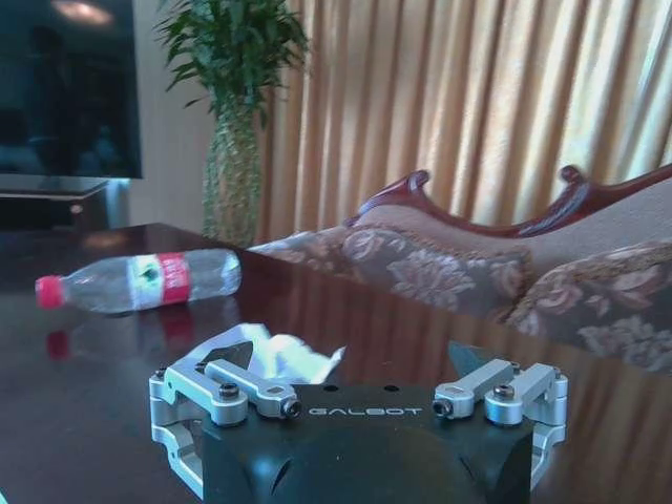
Question: What's the minimum gripper opening that fits around the bottle? A rough figure will do.
Answer: About 6 cm.

